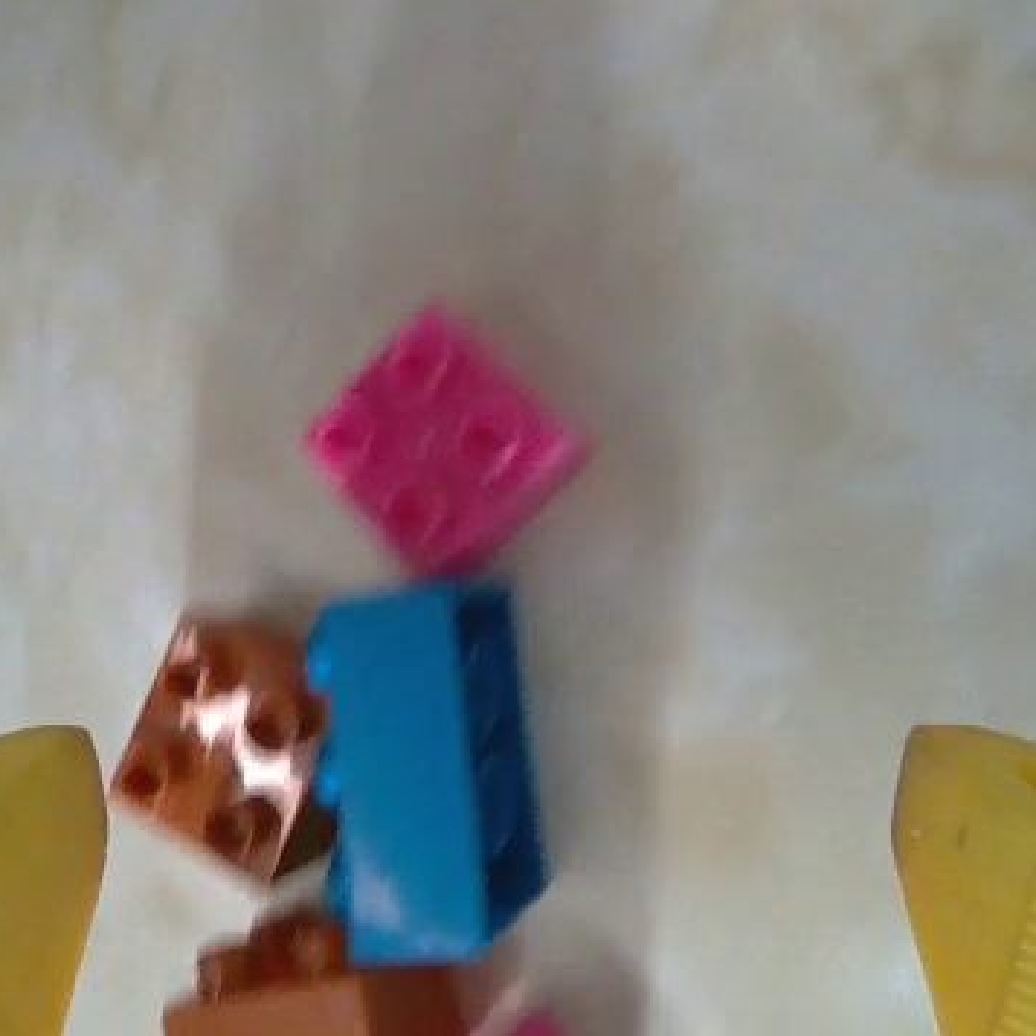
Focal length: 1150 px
**Question:** If you stood behind the lens, would the blue lego @ x=425, y=764 be on your right compared to the studs-up orange-brown brick @ x=219, y=761?
**Answer:** yes

**Question:** After rotating the picture half a turn, is the pink lego @ x=445, y=451 on the right or left of the studs-up orange-brown brick @ x=219, y=761?
**Answer:** left

**Question:** If detections are sorted by top-left-origin y in descending order, which comes first, the studs-up orange-brown brick @ x=219, y=761 or the pink lego @ x=445, y=451?
**Answer:** the studs-up orange-brown brick

